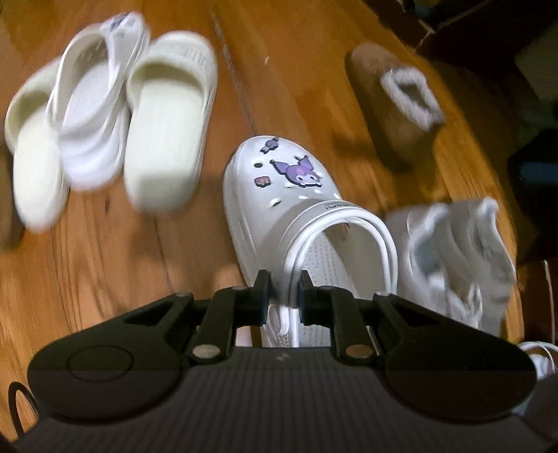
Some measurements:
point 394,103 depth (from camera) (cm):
28
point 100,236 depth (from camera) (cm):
23
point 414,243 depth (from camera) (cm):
23
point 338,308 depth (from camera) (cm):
8
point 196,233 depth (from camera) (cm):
26
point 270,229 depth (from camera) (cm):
16
